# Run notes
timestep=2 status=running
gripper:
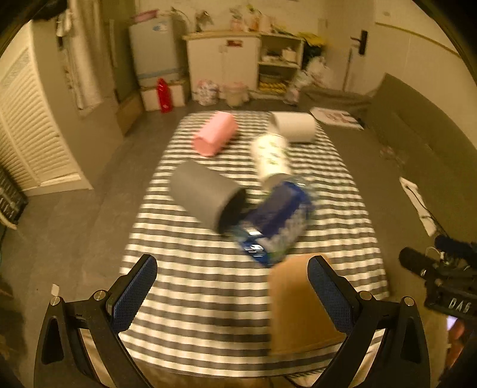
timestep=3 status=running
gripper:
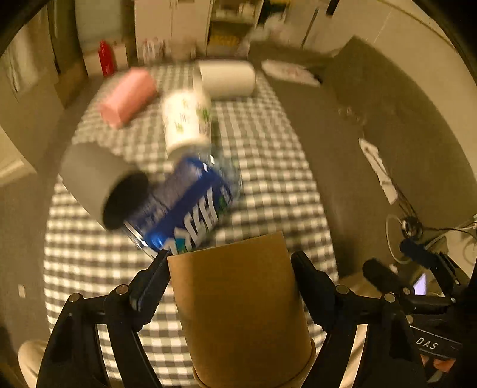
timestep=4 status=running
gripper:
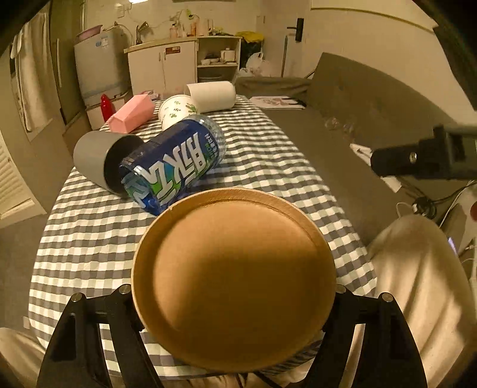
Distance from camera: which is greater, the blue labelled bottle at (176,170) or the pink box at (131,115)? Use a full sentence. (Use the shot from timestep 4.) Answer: Comparing how far the blue labelled bottle at (176,170) and the pink box at (131,115) are from the camera, the farther is the pink box.
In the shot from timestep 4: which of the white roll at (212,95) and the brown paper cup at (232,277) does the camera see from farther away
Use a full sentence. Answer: Looking at the white roll at (212,95) and the brown paper cup at (232,277), the one further back is the white roll.
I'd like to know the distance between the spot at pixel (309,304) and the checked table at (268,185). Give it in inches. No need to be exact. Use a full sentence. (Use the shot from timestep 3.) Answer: A straight line from the spot at pixel (309,304) to the checked table at (268,185) would be 7 inches long.
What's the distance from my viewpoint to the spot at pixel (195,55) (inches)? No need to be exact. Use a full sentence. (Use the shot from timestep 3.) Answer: The camera sees the spot at pixel (195,55) at a depth of 50 inches.
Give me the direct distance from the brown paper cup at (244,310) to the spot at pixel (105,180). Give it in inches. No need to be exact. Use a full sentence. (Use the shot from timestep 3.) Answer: From the brown paper cup at (244,310) to the spot at pixel (105,180) it is 6 inches.
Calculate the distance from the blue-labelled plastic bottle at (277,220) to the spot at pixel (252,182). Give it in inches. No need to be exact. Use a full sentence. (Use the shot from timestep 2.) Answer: The actual distance between the blue-labelled plastic bottle at (277,220) and the spot at pixel (252,182) is close to 5 inches.
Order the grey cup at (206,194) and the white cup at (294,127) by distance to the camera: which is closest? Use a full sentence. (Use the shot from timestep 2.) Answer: The nearer to the camera, of the grey cup at (206,194) and the white cup at (294,127), is the grey cup.
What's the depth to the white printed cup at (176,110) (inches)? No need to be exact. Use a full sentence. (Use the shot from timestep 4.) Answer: Measured from the camera, the white printed cup at (176,110) is 9 inches away.
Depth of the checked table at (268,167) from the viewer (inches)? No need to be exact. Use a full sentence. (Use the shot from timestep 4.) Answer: Along the camera's viewing axis, the checked table at (268,167) is 9 inches out.
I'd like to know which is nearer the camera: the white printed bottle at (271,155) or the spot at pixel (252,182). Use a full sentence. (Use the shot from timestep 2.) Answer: In the comparison between the white printed bottle at (271,155) and the spot at pixel (252,182), the closer to the camera is the white printed bottle at (271,155).
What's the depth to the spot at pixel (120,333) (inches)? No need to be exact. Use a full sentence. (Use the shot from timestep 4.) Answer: In camera coordinates, the spot at pixel (120,333) has a depth of 2 inches.
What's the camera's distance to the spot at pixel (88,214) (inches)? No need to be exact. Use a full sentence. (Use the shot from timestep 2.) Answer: Relative to the camera, the spot at pixel (88,214) sits at a depth of 35 inches.
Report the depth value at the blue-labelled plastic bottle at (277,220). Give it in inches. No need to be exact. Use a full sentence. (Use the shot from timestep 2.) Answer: The range from the camera to the blue-labelled plastic bottle at (277,220) is 7 inches.
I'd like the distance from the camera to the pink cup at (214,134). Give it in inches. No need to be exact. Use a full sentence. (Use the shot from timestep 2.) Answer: From the lens, the pink cup at (214,134) is about 13 inches away.
